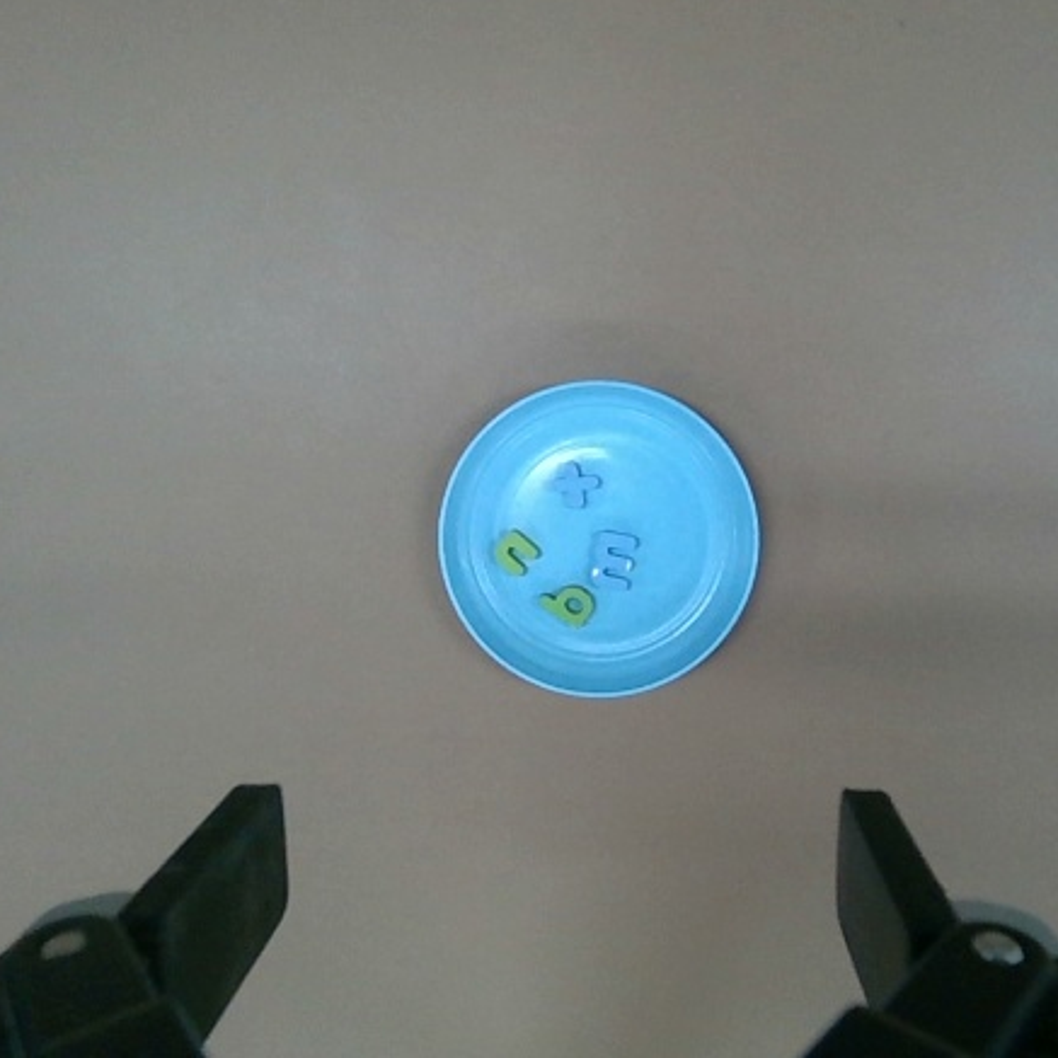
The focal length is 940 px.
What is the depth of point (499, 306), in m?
0.597
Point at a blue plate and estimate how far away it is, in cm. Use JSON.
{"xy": [599, 512], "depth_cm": 60.4}
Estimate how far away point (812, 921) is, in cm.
63.6
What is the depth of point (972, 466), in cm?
60.4
